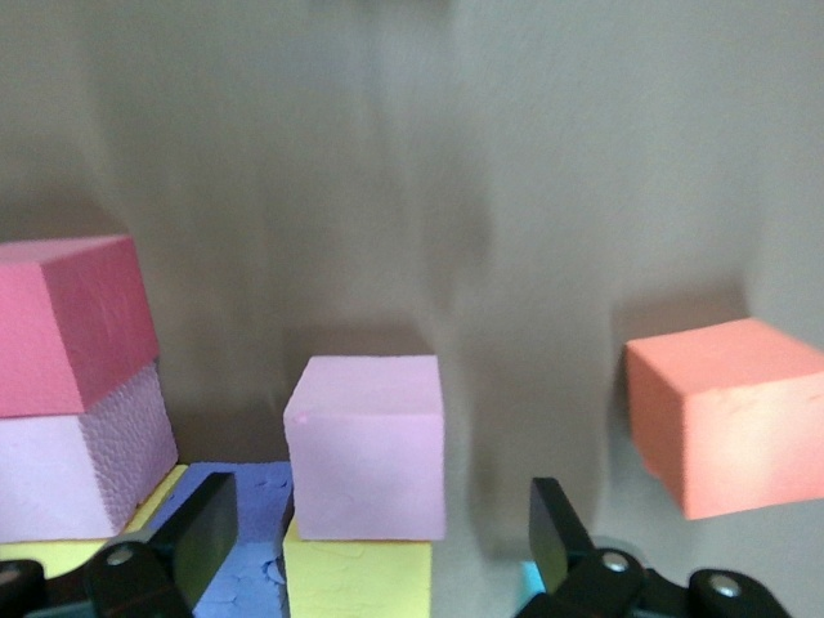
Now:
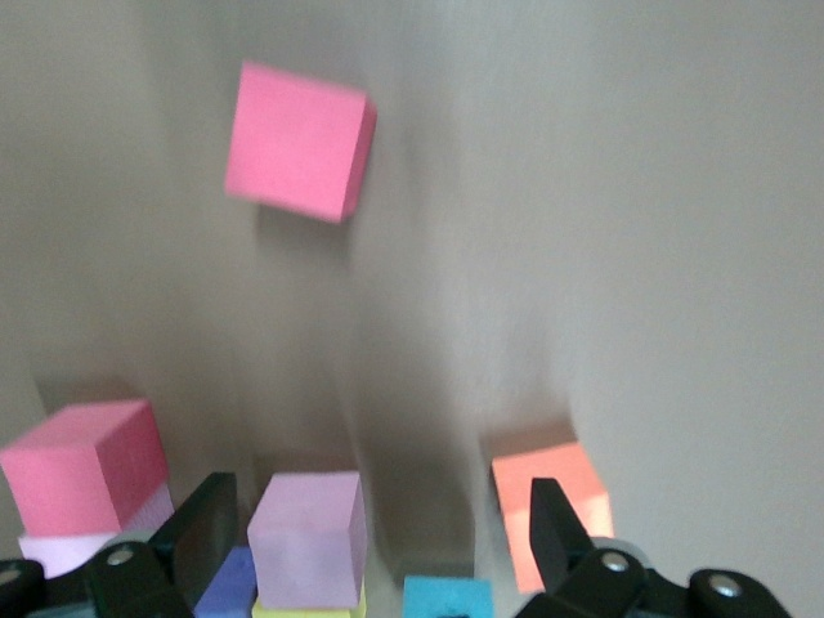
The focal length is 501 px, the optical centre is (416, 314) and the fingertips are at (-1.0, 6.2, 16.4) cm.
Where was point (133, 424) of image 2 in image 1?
[105, 260]
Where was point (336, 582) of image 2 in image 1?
[414, 500]
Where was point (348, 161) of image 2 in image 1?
out of view
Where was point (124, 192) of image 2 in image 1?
out of view
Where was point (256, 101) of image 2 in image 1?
out of view
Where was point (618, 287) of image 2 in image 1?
out of view
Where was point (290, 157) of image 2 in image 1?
out of view
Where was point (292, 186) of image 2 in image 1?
out of view
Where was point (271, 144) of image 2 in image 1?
out of view
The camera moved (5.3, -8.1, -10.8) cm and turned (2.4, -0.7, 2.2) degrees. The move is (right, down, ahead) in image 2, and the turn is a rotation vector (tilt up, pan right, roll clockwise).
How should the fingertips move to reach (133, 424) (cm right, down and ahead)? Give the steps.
Match in image 1: (105, 260)
Lens distortion: small
Corrected for the turn = (105, 260) rotated by (-2.4, 0.7, -2.2) degrees = (113, 293)
Shift in y = 293 - 424 = -131 px
Pixels from centre = 293 - 314 = -21 px
Depth = (focal length * move down - pixels from centre * move ahead) / shift = (501 * (-8.1) - (-21) * (-10.8)) / (-131) = (-4058.1 - 226.8) / (-131) = -4284.9 / (-131) = 32.7 cm
Right of the camera: about -18.7 cm
Down from the camera: about 7.3 cm
Offset = (right, down, depth) - fingertips = (-18.7, 7.3, 32.7) - (-1.0, 6.2, 16.4) = (-17.7, 1.1, 16.3) cm
Would the fingertips close on that exact spot? no
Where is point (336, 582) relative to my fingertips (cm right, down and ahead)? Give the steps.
Match in image 1: (414, 500)
Lens distortion: small
Corrected for the turn = (414, 500) rotated by (-2.4, 0.7, -2.2) degrees = (428, 524)
Shift in x = 428 - 336 = 92 px
Pixels from centre = 428 - 416 = 12 px
Depth = (focal length * move right - pixels from centre * move ahead) / shift = (501 * 5.3 - 12 * (-10.8)) / 92 = (2655.3 - (-129.6)) / 92 = 2784.9 / 92 = 30.3 cm
Right of the camera: about -4.9 cm
Down from the camera: about 16.4 cm
Offset = (right, down, depth) - fingertips = (-4.9, 16.4, 30.3) - (-1.0, 6.2, 16.4) = (-3.9, 10.2, 13.9) cm
Would the fingertips close on that exact spot? no
